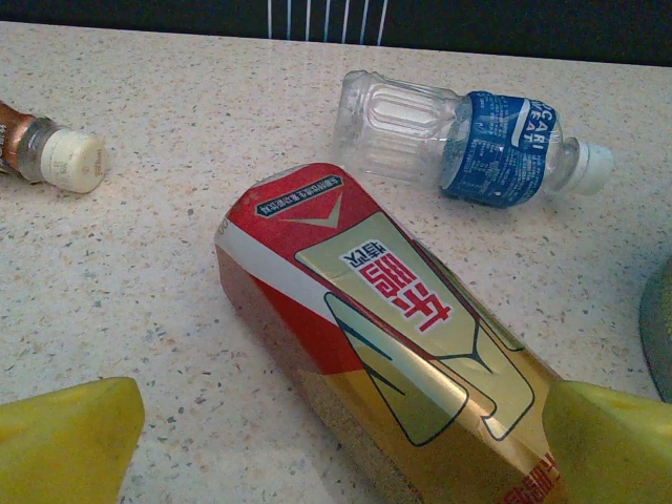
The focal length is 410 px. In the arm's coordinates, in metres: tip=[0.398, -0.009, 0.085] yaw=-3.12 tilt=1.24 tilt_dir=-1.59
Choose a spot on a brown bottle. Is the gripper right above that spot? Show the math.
Brown bottle: at (40, 151)
Where the gripper would land: (316, 486)
Gap right in the image: about -0.151 m
Gap up in the image: about 0.139 m
Image right, in the arm's axes = (cos(yaw), sin(yaw)) = (cos(-3.12), sin(-3.12)) = (-1.000, -0.022)
Image up, in the arm's axes = (-sin(yaw), cos(yaw)) = (0.022, -1.000)
Move = gap right * image right + gap up * image up = -0.151 * (-1.000, -0.022) + 0.139 * (0.022, -1.000) = (0.154, -0.136) m
Target = tip + move = (0.398, -0.009) + (0.154, -0.136) = (0.552, -0.145) m
Distance to move = sqrt(0.154^2 + (-0.136)^2) = 0.205 m
Lined up (within 0.02 m)? 0.205 >= 0.02, so no
